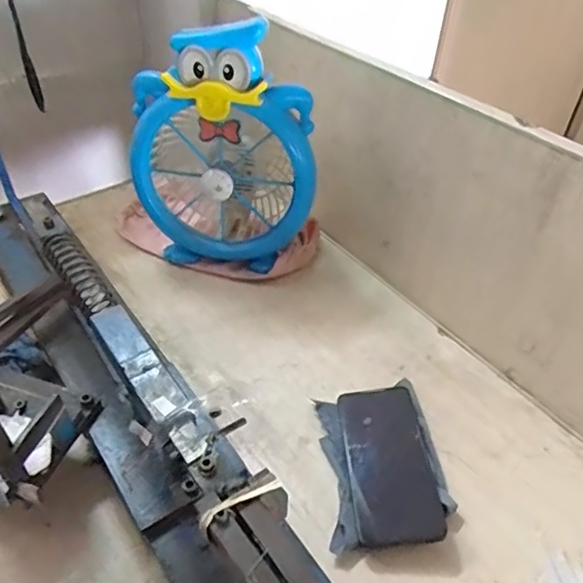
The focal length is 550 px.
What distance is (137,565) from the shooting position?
0.469 meters

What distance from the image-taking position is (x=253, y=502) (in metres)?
0.343

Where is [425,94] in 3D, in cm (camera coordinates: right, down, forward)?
(14.5, -21.3, 59.1)

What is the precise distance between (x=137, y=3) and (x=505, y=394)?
0.943m

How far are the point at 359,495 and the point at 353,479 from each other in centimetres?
1.7

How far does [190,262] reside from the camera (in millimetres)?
756

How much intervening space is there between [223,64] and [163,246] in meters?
0.283

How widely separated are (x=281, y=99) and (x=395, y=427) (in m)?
0.374

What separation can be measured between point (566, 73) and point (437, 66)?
727 millimetres

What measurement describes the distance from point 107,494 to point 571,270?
490 mm

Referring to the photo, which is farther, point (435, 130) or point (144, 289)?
point (144, 289)

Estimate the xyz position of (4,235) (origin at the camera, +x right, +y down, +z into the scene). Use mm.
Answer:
(-383, -74, 732)

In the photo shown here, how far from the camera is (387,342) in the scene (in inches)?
26.05

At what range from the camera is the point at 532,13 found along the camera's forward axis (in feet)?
6.368

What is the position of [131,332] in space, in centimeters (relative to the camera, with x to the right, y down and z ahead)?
(-12.8, 3.3, 44.0)

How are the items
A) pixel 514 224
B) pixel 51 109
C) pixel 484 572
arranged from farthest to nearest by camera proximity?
pixel 51 109 > pixel 514 224 > pixel 484 572

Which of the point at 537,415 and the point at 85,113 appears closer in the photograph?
the point at 537,415

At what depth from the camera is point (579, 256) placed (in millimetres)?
508

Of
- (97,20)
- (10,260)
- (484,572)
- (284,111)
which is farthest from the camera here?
(97,20)

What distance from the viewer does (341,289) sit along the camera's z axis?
0.733 metres

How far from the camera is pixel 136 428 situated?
15.41 inches

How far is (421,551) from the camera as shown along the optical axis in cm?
48.6
